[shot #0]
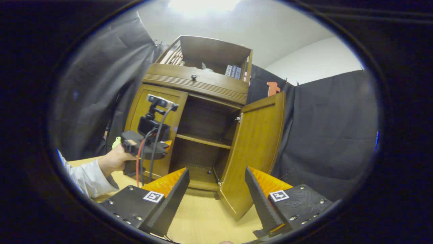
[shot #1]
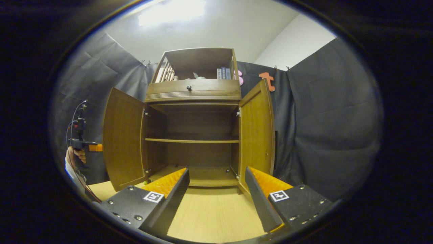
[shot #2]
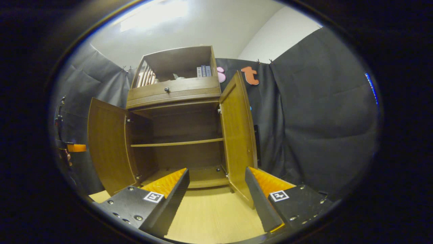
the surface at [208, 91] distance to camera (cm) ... 53.4
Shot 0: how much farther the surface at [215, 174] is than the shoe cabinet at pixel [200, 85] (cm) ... 17.5
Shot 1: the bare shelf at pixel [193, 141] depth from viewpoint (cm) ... 54.6
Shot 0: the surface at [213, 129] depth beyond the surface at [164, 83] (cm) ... 38.7
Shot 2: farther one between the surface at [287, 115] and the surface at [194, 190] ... surface at [287, 115]
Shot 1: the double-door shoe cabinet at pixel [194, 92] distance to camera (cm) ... 54.3
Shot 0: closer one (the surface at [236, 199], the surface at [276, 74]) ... surface at [236, 199]
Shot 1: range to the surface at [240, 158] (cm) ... 51.0
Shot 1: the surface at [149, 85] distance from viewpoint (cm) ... 53.3
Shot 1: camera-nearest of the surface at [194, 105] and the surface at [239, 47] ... surface at [194, 105]
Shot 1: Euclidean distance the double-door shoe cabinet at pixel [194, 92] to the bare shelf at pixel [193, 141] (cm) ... 28.8
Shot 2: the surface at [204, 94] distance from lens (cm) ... 52.7
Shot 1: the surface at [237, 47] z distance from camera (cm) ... 168.3
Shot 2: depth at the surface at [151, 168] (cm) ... 61.6
